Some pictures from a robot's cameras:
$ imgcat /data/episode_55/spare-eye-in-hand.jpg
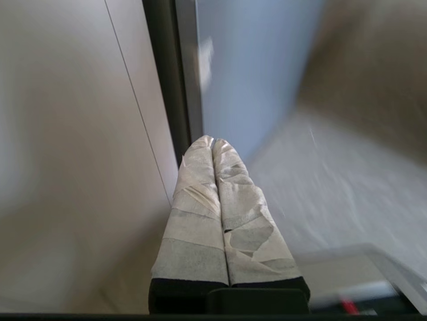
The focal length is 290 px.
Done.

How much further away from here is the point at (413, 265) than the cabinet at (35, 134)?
0.591 metres
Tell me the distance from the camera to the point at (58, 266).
0.641 metres
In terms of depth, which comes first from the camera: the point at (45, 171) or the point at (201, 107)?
the point at (45, 171)
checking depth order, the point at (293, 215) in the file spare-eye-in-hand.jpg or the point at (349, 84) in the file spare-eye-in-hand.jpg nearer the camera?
the point at (293, 215) in the file spare-eye-in-hand.jpg
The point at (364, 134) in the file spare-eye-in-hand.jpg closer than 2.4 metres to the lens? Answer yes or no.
yes
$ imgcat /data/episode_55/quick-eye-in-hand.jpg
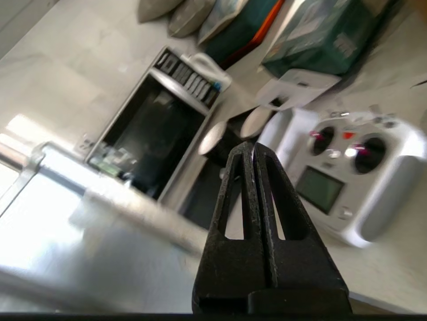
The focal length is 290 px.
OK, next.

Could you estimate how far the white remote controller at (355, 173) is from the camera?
0.344 metres
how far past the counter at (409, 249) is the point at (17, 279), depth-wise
0.308 metres
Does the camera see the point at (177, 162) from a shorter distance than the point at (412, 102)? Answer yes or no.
no
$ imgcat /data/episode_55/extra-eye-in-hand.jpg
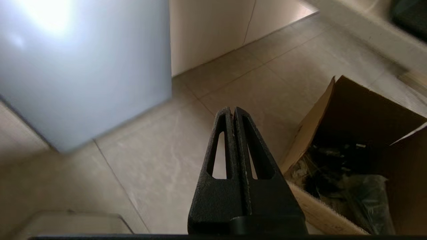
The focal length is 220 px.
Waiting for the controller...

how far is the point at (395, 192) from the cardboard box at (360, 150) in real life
0.284 metres
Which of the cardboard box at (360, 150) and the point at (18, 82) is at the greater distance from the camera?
the cardboard box at (360, 150)
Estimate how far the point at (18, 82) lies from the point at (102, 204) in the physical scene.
0.567 metres
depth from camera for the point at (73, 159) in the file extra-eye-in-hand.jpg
1.018 metres
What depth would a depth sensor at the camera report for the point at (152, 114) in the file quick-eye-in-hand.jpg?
0.973 metres
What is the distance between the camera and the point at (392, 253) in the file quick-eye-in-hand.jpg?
0.305 metres
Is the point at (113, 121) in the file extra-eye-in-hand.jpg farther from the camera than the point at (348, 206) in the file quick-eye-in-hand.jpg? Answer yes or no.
yes
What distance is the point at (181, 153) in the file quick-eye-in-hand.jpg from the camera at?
0.996 metres
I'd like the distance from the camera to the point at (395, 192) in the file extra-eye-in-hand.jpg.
0.891 metres
